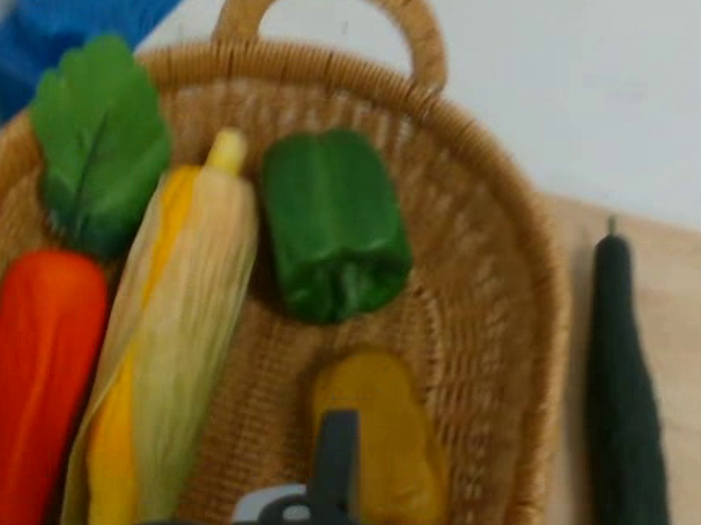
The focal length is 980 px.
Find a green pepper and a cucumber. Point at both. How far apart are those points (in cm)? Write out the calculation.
Green pepper: at (342, 255), depth ≈ 43.8 cm
Cucumber: at (625, 436), depth ≈ 45.1 cm
Difference in the image plane ≈ 15.3 cm
Depth difference = 45.1 − 43.8 = 1.3 cm
Total distance = √(difference in the image plane² + depth difference²) = √(15.3² + 1.3²) = 15.4 cm
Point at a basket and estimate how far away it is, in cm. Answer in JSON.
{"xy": [480, 317], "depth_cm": 48.5}
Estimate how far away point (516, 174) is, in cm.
45.2
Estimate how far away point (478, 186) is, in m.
0.476
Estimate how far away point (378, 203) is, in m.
0.441
